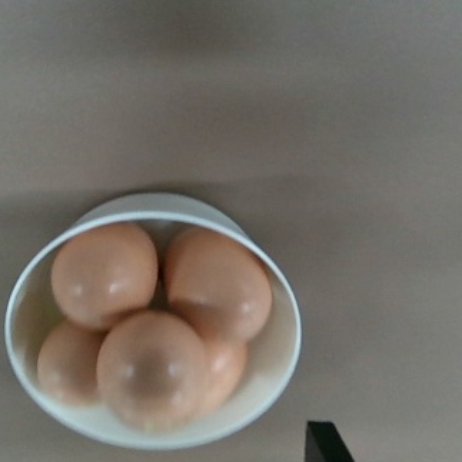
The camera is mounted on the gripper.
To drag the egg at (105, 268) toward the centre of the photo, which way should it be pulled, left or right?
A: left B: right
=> B: right
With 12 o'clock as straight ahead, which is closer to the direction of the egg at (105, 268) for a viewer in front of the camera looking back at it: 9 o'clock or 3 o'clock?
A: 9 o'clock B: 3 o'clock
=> B: 3 o'clock
